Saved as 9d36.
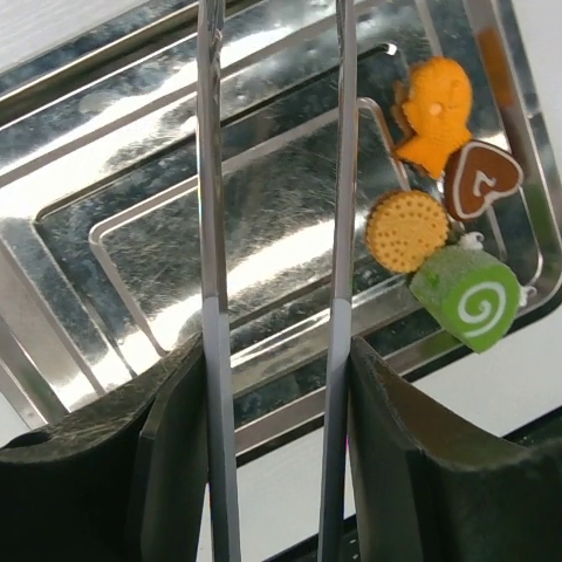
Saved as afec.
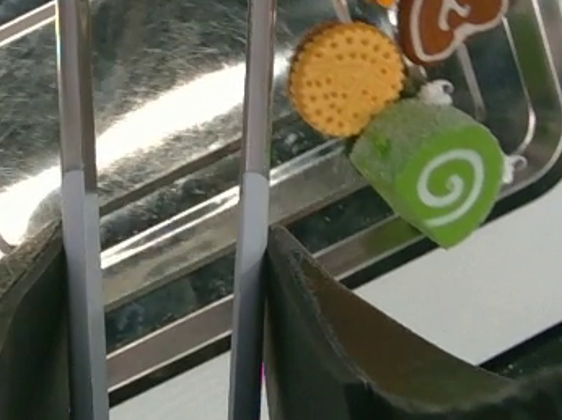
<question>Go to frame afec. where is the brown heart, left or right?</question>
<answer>right</answer>
